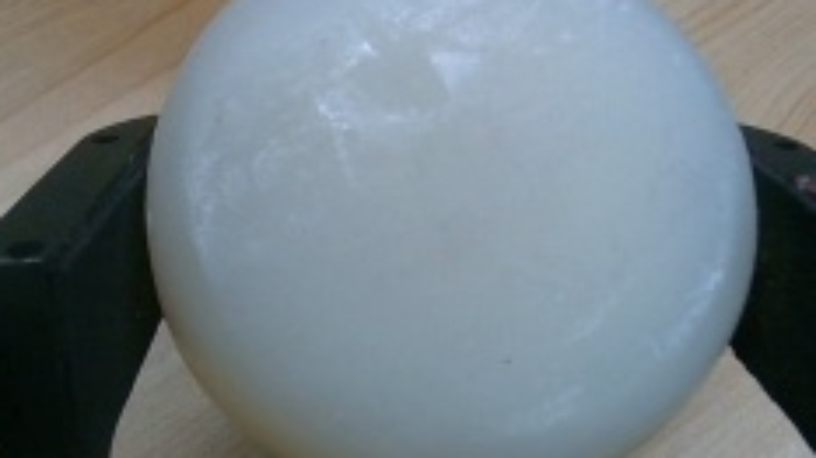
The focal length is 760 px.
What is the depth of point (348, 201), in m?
0.065
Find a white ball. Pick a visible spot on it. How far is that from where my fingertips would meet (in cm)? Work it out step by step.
Where the fingertips would meet: at (422, 173), depth ≈ 11.4 cm
White ball: at (453, 194), depth ≈ 6.6 cm
Ahead = object depth - fingertip depth = 6.6 - 11.4 = -4.8 cm
Right of the fingertips ≈ -0.1 cm
Down from the fingertips ≈ -0.1 cm
Total distance = sqrt(ahead^2 + right^2 + down^2) = sqrt((-4.8)^2 + (-0.1)^2 + (-0.1)^2) = 4.8 cm
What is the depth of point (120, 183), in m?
0.080
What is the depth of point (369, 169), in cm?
6.6
